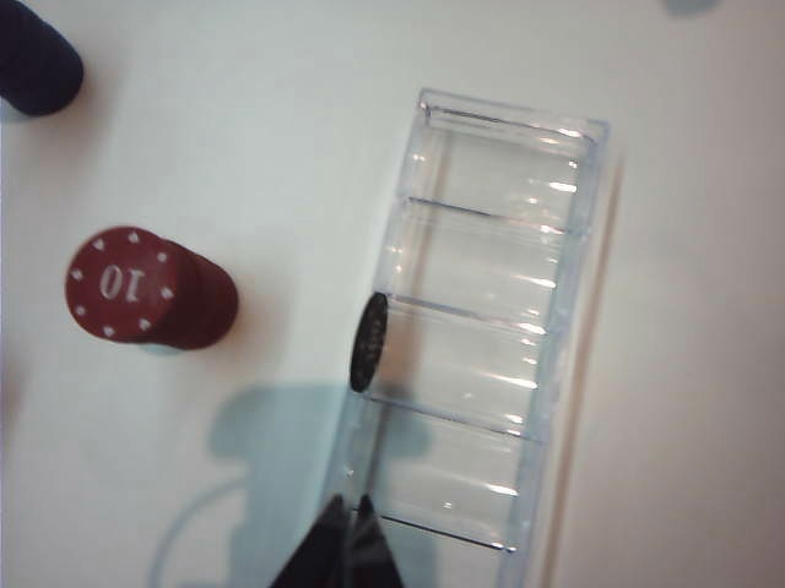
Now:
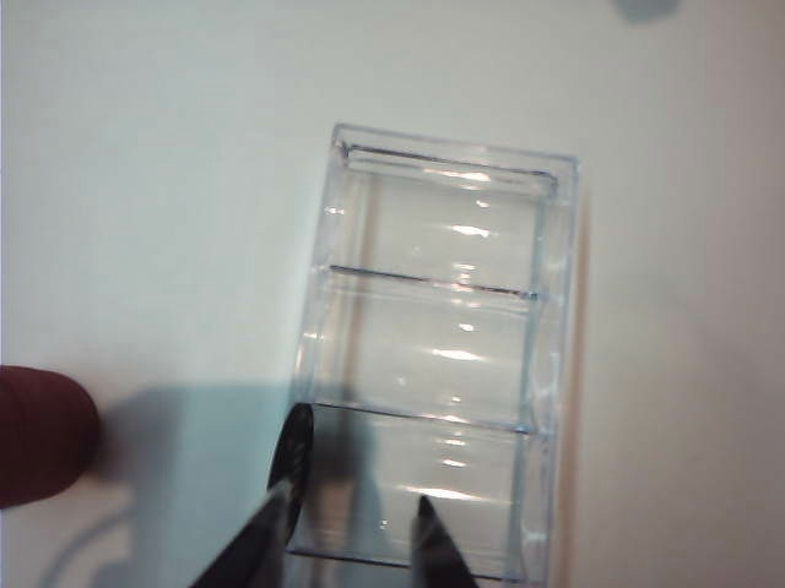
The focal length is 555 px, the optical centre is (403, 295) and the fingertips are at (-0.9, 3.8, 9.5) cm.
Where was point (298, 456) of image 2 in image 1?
[376, 328]
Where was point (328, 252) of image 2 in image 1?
[408, 188]
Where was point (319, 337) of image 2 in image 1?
[397, 251]
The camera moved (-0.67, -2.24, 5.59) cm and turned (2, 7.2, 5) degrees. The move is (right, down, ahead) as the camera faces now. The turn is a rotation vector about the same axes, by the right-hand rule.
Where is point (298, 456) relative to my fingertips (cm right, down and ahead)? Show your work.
Same point in image 1: (376, 328)
Lens distortion: small
With the camera's turn undone = (376, 328) rotated by (-2, -7.2, -5) degrees = (309, 353)
Parallax in y = 353 − 456 = -103 px
Pixels from centre = 353 − 295 = 58 px
Depth = (focal length × move down − pixels from centre × move ahead) / parallax = (555 × (-2.24) − 58 × 5.59) / (-103) = (-1243.2 − 324.22) / (-103) = -1567.42 / (-103) = 15.2 cm
Right of the camera = (x − centre x) × depth / focal length = (298 − 403) × 15.2 / 555 = -2.9 cm
Down from the camera = (y − centre y) × depth / focal length = (456 − 295) × 15.2 / 555 = 4.4 cm
From the fingertips = (right, down, depth) − fingertips = (-2.9, 4.4, 15.2) − (-0.9, 3.8, 9.5) = (-2.0, 0.6, 5.7) cm
If I closed now, would that point be between the fingertips? no
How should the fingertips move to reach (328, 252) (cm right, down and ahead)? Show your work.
Same point in image 1: (408, 188)
Lens distortion: small
With the camera's turn undone = (408, 188) rotated by (-2, -7.2, -5) degrees = (330, 210)
Parallax in y = 210 − 252 = -42 px
Pixels from centre = 210 − 295 = -85 px
Depth = (focal length × move down − pixels from centre × move ahead) / parallax = (555 × (-2.24) − (-85) × 5.59) / (-42) = (-1243.2 − (-475.15)) / (-42) = -768.05 / (-42) = 18.3 cm
Right of the camera = (x − centre x) × depth / focal length = (328 − 403) × 18.3 / 555 = -2.5 cm
Down from the camera = (y − centre y) × depth / focal length = (252 − 295) × 18.3 / 555 = -1.4 cm
From the fingertips = (right, down, depth) − fingertips = (-2.5, -1.4, 18.3) − (-0.9, 3.8, 9.5) = (-1.6, -5.2, 8.8) cm
If I closed now, would that point be between the fingertips? no
